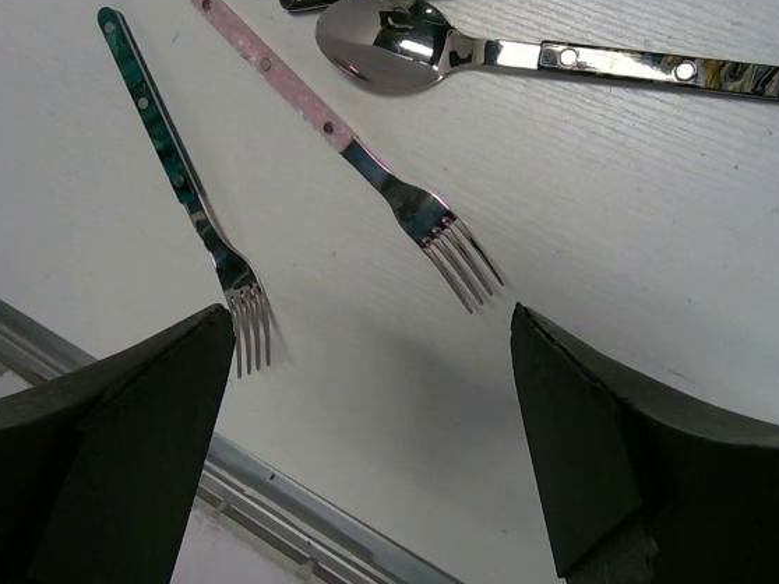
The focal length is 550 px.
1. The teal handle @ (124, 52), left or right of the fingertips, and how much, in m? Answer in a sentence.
In the left-right direction, the teal handle @ (124, 52) is displaced from the claw by 0.141 meters left.
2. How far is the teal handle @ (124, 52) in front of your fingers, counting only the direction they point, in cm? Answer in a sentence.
The fingertips would draw even with the teal handle @ (124, 52) after a forward move of 18.9 centimeters.
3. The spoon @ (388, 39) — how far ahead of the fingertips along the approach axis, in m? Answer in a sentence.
The remaining forward travel before the fingers are even with the spoon @ (388, 39) is 0.140 meters.
